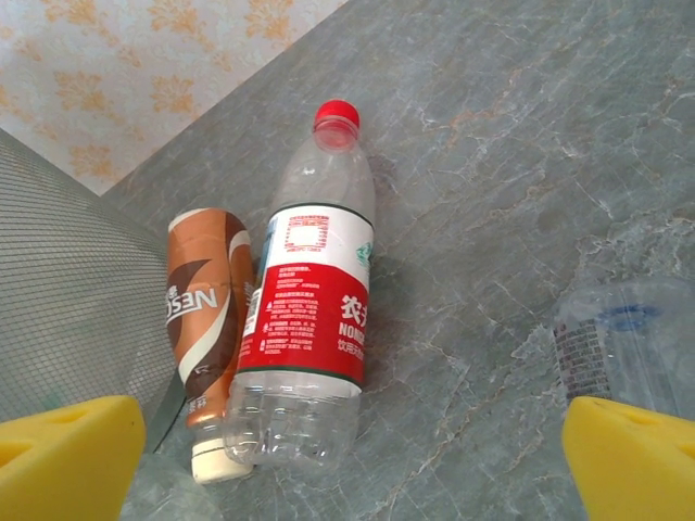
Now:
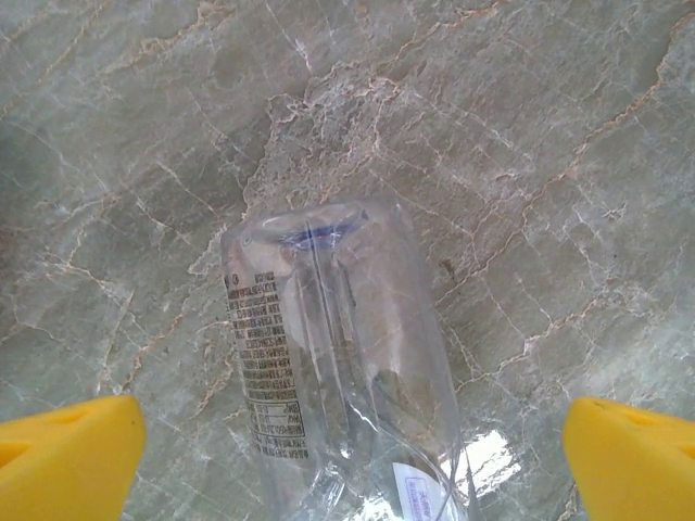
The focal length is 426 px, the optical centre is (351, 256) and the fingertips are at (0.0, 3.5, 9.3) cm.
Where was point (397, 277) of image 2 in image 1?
out of view
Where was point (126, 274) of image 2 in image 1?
[466, 353]
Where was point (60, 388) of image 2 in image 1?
[412, 426]
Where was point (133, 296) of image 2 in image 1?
[469, 369]
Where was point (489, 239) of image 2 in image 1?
out of view
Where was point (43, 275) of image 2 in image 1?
[413, 349]
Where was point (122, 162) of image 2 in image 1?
[471, 281]
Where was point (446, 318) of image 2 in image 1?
out of view
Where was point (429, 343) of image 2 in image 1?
out of view
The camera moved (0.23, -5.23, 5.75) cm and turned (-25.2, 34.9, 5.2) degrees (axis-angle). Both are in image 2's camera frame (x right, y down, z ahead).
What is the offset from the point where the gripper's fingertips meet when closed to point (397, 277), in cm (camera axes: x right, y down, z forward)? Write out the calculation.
In image 1: out of view, so can't triangulate
Depth: about 14.5 cm
Right of the camera = (x - centre x) * depth / focal length = (397 - 351) * 14.5 / 426 = 1.6 cm
Down from the camera = (y - centre y) * depth / focal length = (277 - 256) * 14.5 / 426 = 0.7 cm
From the fingertips = (right, down, depth) - fingertips = (1.6, 0.7, 14.5) - (0.0, 3.5, 9.3) = (1.6, -2.8, 5.2) cm
Would closing now pinch that exact spot? no
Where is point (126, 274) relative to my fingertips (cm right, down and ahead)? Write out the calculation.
In image 1: (466, 353)
Lens distortion: small
With the camera's turn undone = (466, 353) rotated by (25.2, -34.9, -5.2) degrees = (193, 158)
Disparity in y = 158 - 274 = -116 px
Pixels from centre = 158 - 256 = -98 px
Depth = (focal length * move down - pixels from centre * move ahead) / disparity = (426 * (-5.23) - (-98) * 5.75) / (-116) = (-2227.98 - (-563.5)) / (-116) = -1664.48 / (-116) = 14.3 cm
Right of the camera = (x - centre x) * depth / focal length = (126 - 351) * 14.3 / 426 = -7.6 cm
Down from the camera = (y - centre y) * depth / focal length = (274 - 256) * 14.3 / 426 = 0.6 cm
From the fingertips = (right, down, depth) - fingertips = (-7.6, 0.6, 14.3) - (0.0, 3.5, 9.3) = (-7.6, -2.9, 5.0) cm
Would closing now pinch that exact spot? no
